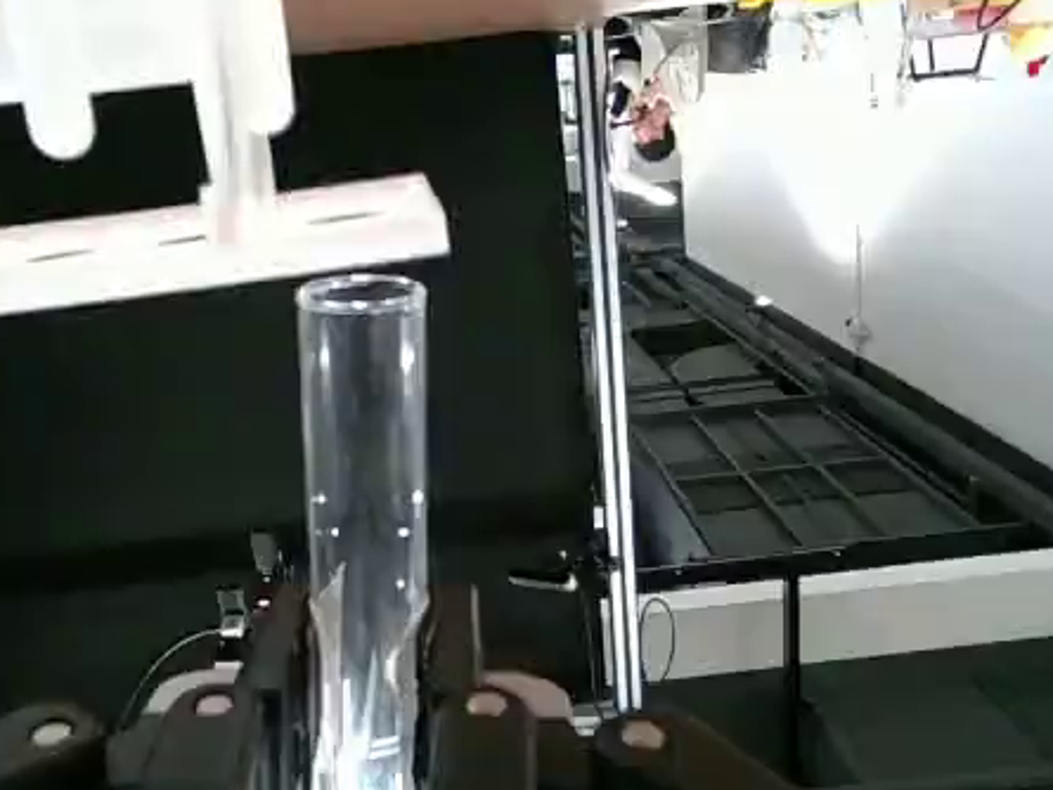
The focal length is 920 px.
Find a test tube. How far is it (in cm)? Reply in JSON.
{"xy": [358, 320], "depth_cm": 12.7}
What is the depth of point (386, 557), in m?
0.136
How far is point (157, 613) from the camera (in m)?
1.546
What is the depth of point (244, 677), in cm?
11.8
